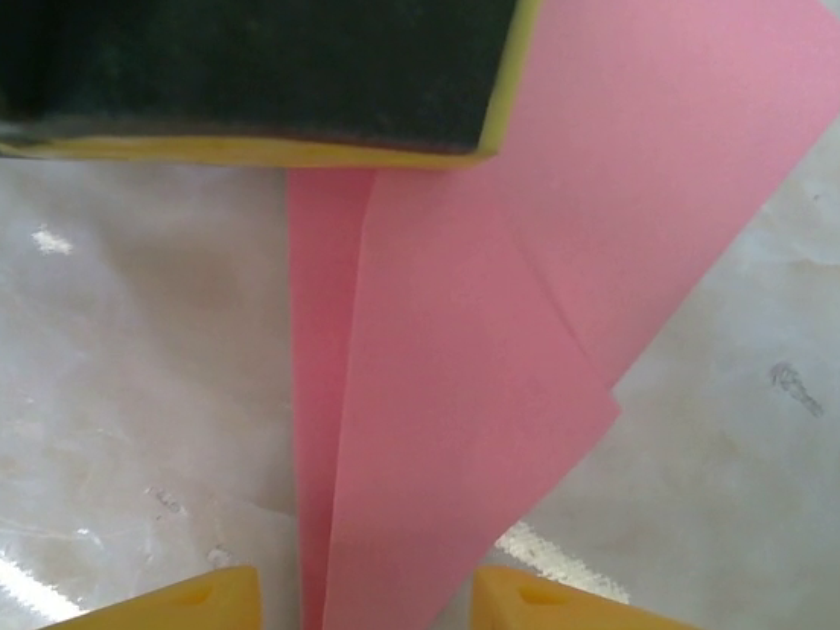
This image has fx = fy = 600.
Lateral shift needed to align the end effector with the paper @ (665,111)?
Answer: About 6.6 centimetres right, I think.
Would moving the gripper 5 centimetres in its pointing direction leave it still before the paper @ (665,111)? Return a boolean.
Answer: True
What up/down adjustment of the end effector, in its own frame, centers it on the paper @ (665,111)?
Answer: Move 6.7 centimetres up.
